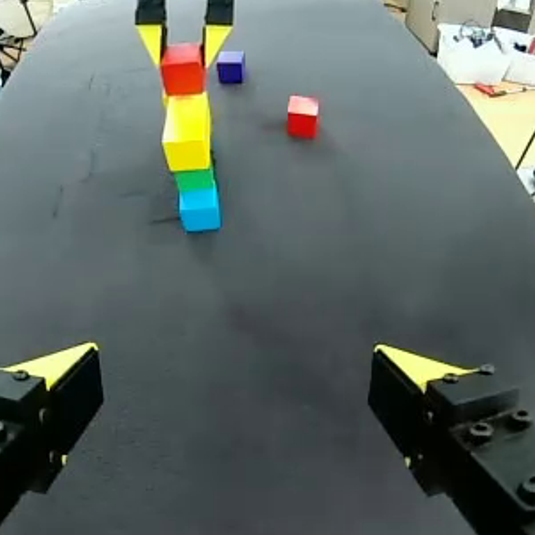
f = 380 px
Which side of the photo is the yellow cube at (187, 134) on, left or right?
Left.
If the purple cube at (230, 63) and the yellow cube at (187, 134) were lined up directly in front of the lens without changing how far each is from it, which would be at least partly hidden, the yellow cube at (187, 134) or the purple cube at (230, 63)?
The purple cube.
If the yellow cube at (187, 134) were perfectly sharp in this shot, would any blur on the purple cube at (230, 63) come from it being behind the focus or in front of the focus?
Behind the focus.
